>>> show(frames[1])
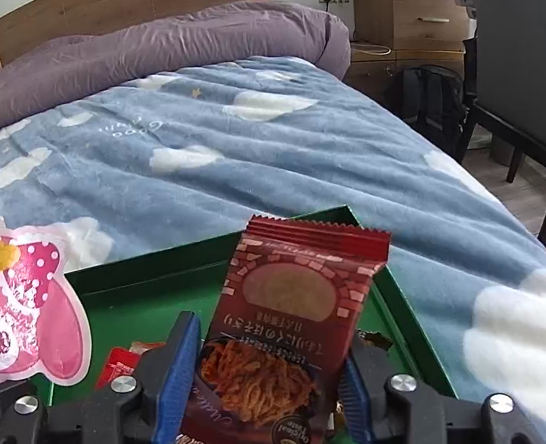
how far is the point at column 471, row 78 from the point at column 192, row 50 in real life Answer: Looks like 113.3 cm.
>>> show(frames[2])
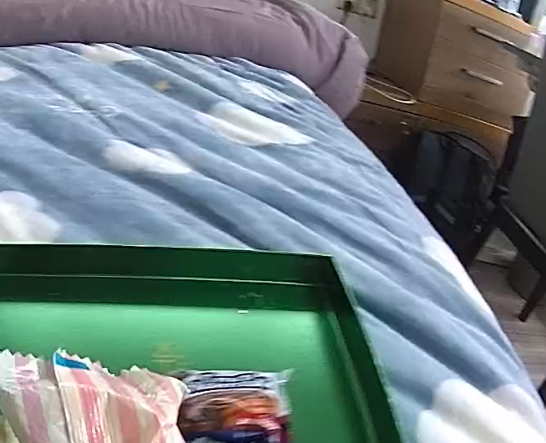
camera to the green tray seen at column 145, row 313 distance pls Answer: Estimated at 37.6 cm.
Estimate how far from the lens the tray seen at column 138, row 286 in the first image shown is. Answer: Approximately 30.1 cm.
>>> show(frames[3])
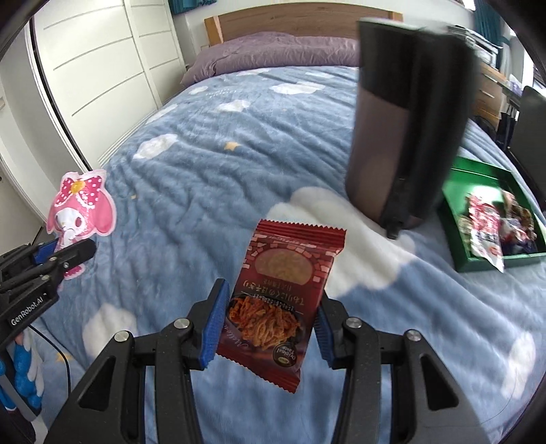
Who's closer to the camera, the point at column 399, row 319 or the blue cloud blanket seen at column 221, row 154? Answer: That's the point at column 399, row 319.
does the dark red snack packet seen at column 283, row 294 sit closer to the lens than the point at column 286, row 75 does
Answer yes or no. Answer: yes
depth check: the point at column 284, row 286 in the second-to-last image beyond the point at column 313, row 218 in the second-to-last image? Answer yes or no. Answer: no
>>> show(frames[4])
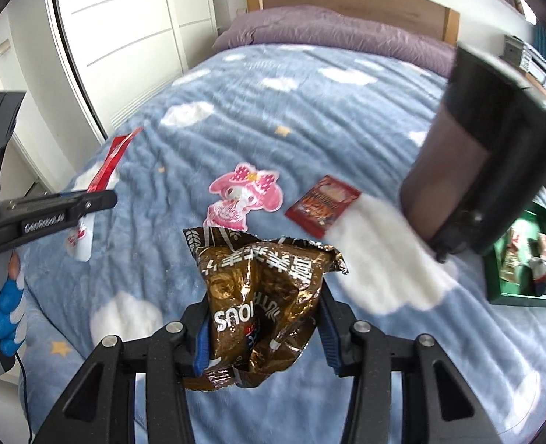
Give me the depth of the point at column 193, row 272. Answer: About 24.4 cm.
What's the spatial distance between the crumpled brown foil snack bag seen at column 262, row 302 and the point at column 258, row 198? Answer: I get 20.6 cm.
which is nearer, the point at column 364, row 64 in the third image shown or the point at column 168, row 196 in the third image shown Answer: The point at column 364, row 64 in the third image shown, it seems.
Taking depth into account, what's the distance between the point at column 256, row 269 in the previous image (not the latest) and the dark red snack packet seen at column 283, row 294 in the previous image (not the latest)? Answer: Approximately 2.2 cm.
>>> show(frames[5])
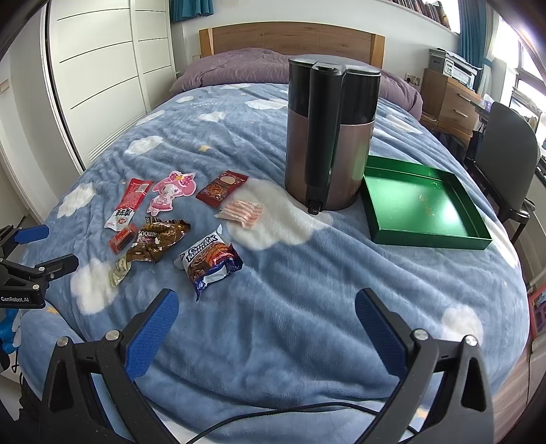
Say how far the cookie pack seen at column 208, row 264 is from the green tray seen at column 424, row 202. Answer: Best guess: 42.1 cm.
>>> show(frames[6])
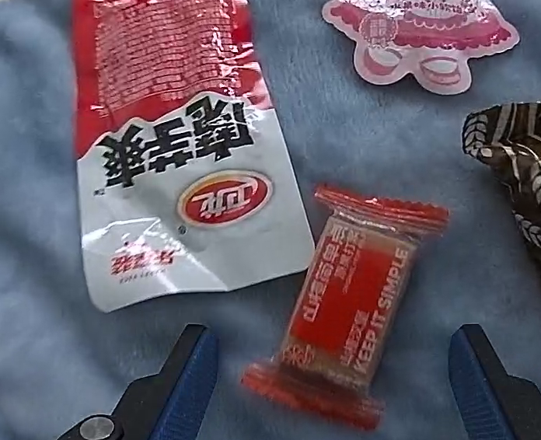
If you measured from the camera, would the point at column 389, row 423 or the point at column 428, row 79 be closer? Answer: I'd say the point at column 389, row 423.
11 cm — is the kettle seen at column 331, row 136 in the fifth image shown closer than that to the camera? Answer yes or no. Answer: no
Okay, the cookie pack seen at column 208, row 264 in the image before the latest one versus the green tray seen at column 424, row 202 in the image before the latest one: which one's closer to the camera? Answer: Going with the cookie pack.
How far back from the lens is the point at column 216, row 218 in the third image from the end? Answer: Its depth is about 28.0 cm.
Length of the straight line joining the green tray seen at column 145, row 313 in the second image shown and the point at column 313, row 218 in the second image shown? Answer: Close to 23.5 cm.
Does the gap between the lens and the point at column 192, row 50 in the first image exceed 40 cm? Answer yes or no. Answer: yes
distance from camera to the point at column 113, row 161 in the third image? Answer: Approximately 51.8 cm.
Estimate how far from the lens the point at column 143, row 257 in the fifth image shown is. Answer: The point at column 143, row 257 in the fifth image shown sits about 27.5 cm away.
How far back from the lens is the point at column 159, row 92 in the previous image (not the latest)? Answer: 128.0 cm or so.
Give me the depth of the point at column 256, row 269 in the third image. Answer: The point at column 256, row 269 in the third image sits about 11.4 cm away.
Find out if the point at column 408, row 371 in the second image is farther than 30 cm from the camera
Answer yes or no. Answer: yes
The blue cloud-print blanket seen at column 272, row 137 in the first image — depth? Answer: 50.3 cm, roughly.
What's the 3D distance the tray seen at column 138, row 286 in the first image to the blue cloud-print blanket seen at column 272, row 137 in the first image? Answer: I'd say 30.3 cm.
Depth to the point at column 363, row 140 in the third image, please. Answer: I'd estimate 20.0 cm.
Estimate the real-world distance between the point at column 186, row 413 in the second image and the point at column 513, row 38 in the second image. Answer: Around 179.1 cm.
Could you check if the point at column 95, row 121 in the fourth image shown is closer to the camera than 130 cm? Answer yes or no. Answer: yes
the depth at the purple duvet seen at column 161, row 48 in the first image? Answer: Around 93.3 cm.
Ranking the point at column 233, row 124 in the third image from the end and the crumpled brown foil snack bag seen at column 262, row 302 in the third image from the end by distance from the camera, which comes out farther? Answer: The point at column 233, row 124 in the third image from the end is deeper.
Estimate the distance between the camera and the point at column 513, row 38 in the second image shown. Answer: Looks like 156.9 cm.
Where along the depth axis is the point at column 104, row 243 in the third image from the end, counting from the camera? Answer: Looks like 28.3 cm.
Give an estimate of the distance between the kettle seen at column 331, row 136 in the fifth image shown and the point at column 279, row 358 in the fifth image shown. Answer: Roughly 24.1 cm.
